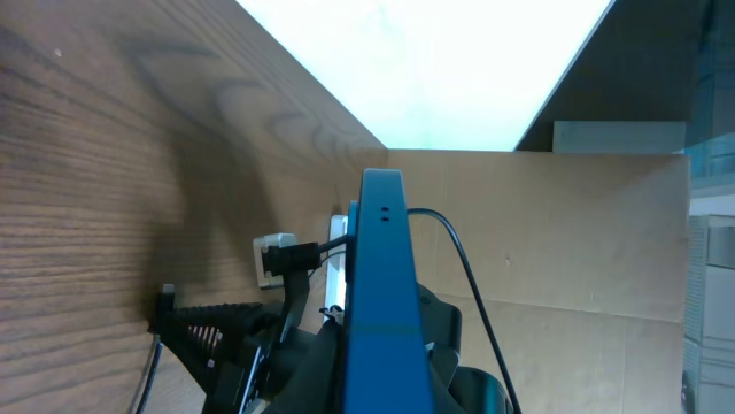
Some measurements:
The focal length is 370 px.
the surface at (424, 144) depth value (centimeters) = 97.2
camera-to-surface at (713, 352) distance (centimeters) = 272.3
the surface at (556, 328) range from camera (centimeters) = 95.9
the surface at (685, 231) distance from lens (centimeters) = 89.1
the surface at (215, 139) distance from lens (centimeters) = 36.0
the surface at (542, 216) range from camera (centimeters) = 97.8
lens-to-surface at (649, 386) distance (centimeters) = 89.4
